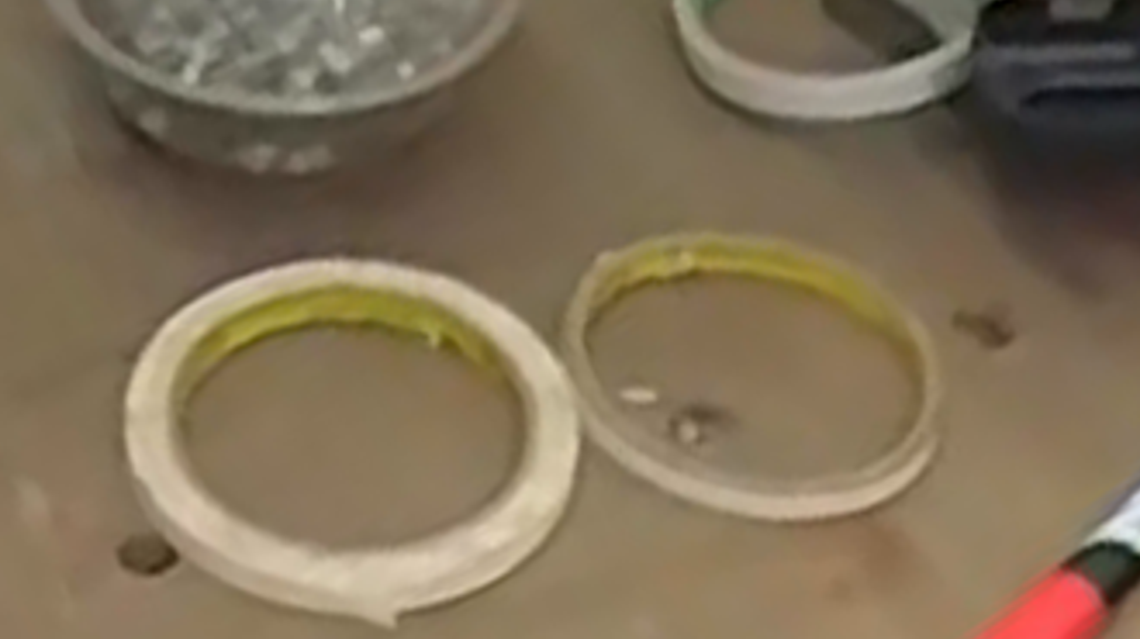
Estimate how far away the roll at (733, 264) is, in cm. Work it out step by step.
Edges: (565, 367), (942, 369)
Actual size: about 8.6 cm
Size in the image = sqrt((942 - 565)^2 + (369 - 367)^2) = 377 px
Focal length: about 2640 px
Depth = focal length * actual size / size in the image = 2640 * 8.6 / 377 = 60.2 cm
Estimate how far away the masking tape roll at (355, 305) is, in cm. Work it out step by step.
Edges: (121, 441), (581, 441)
Actual size: about 10.1 cm
Size in the image = 581 - 121 = 460 px
Depth = focal length * actual size / size in the image = 2640 * 10.1 / 460 = 58.0 cm
